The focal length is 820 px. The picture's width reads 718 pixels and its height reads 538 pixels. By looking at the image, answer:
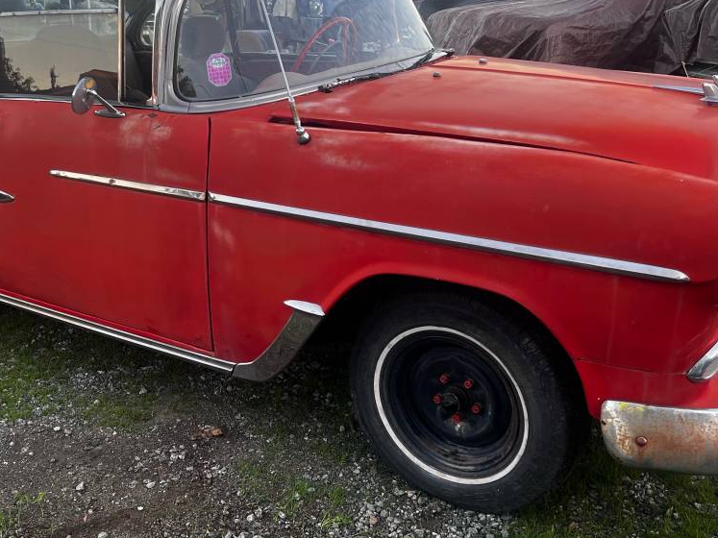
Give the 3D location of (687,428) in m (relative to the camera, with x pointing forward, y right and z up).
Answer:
(2.29, 0.88, -0.43)

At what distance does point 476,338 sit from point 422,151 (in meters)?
0.59

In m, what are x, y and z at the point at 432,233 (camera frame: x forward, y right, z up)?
(2.42, 0.21, 0.10)

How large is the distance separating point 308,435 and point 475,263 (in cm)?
120

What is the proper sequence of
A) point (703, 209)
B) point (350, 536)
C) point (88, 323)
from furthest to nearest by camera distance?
point (88, 323) > point (350, 536) > point (703, 209)

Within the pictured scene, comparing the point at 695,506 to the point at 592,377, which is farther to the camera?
the point at 695,506

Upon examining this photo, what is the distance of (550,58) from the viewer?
7.97m

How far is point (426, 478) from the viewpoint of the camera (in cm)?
281

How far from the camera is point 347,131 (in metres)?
2.60

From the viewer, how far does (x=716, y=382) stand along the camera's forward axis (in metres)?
2.40

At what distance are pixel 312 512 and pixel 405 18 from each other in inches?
85.1

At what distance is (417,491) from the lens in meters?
2.90

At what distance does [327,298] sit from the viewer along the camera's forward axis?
2.67 m

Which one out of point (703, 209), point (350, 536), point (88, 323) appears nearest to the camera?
point (703, 209)

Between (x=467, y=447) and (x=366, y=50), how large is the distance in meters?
1.63

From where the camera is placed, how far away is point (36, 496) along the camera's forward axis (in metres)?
2.85

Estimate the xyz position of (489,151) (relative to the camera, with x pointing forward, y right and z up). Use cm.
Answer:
(239, 37, 34)

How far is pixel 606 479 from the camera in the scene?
2.94m

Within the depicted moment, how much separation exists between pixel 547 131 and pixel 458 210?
382mm

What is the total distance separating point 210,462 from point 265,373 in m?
0.46

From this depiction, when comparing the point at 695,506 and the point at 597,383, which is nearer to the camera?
the point at 597,383

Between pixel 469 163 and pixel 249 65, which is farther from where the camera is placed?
pixel 249 65

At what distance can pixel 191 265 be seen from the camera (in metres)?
2.90
